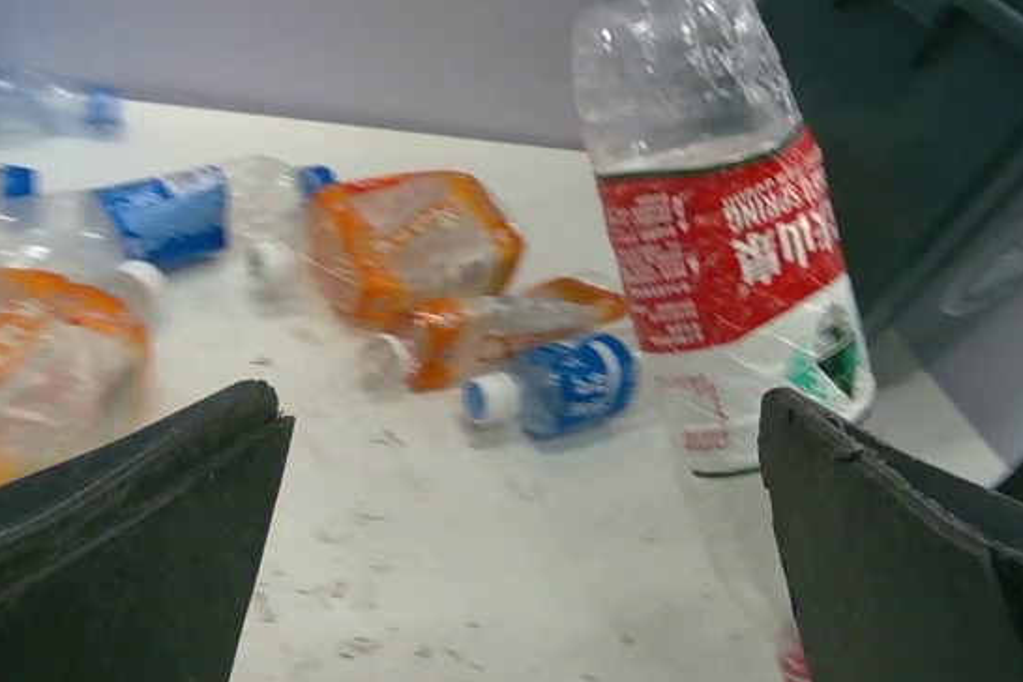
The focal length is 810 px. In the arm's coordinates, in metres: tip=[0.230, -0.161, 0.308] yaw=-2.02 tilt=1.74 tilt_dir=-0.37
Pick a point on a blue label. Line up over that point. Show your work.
Blue label: pixel (165, 208)
Where the gripper would land: below the picture
Gap right in the picture ~ -0.151 m
Gap up in the picture ~ 0.313 m
Picture right, in the arm's axes = (cos(yaw), sin(yaw)) = (cos(-2.02), sin(-2.02)) = (-0.434, -0.901)
Picture up, in the arm's axes = (-sin(yaw), cos(yaw)) = (0.901, -0.434)
Move = gap right * picture right + gap up * picture up = -0.151 * (-0.434, -0.901) + 0.313 * (0.901, -0.434) = (0.348, 0.000) m
New position = tip + move = (0.230, -0.161) + (0.348, 0.000) = (0.578, -0.161) m
Length of the move = sqrt(0.348**2 + 0.000**2) = 0.348 m
Lined up before moving (within 0.02 m)? 0.348 >= 0.02, so no
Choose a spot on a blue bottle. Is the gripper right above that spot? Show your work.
Blue bottle: pixel (568, 383)
Where the gripper would land: below the picture
Gap right in the picture ~ 0.118 m
Gap up in the picture ~ 0.269 m
Picture right, in the arm's axes = (cos(yaw), sin(yaw)) = (cos(-2.02), sin(-2.02)) = (-0.434, -0.901)
Picture up, in the arm's axes = (-sin(yaw), cos(yaw)) = (0.901, -0.434)
Move = gap right * picture right + gap up * picture up = 0.118 * (-0.434, -0.901) + 0.269 * (0.901, -0.434) = (0.191, -0.223) m
New position = tip + move = (0.230, -0.161) + (0.191, -0.223) = (0.421, -0.384) m
Length of the move = sqrt(0.191**2 + (-0.223)**2) = 0.294 m
Lined up (within 0.02 m)? 0.294 >= 0.02, so no
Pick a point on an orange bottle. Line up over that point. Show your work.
Orange bottle: pixel (413, 233)
Where the gripper would land: below the picture
Gap right in the picture ~ 0.000 m
Gap up in the picture ~ 0.376 m
Picture right, in the arm's axes = (cos(yaw), sin(yaw)) = (cos(-2.02), sin(-2.02)) = (-0.434, -0.901)
Picture up, in the arm's axes = (-sin(yaw), cos(yaw)) = (0.901, -0.434)
Move = gap right * picture right + gap up * picture up = 0.000 * (-0.434, -0.901) + 0.376 * (0.901, -0.434) = (0.339, -0.163) m
New position = tip + move = (0.230, -0.161) + (0.339, -0.163) = (0.569, -0.324) m
Length of the move = sqrt(0.339**2 + (-0.163)**2) = 0.376 m
Lined up before moving (within 0.02 m)? 0.376 >= 0.02, so no
